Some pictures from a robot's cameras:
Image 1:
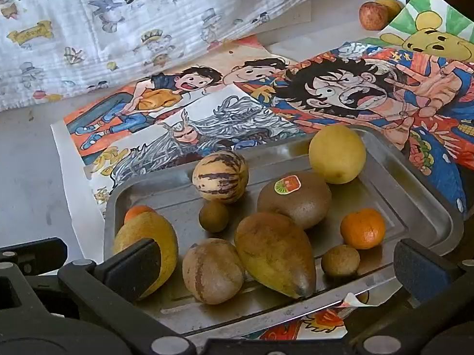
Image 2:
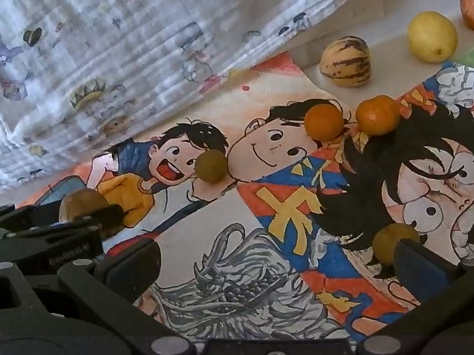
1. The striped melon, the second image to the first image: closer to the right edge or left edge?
left edge
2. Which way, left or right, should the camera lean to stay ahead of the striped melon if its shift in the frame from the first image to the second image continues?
right
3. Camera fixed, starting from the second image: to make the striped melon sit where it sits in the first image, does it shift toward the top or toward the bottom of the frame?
toward the bottom
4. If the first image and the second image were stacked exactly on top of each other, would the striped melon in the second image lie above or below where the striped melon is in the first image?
above
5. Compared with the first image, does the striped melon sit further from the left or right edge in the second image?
left
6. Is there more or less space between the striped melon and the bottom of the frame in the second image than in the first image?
more
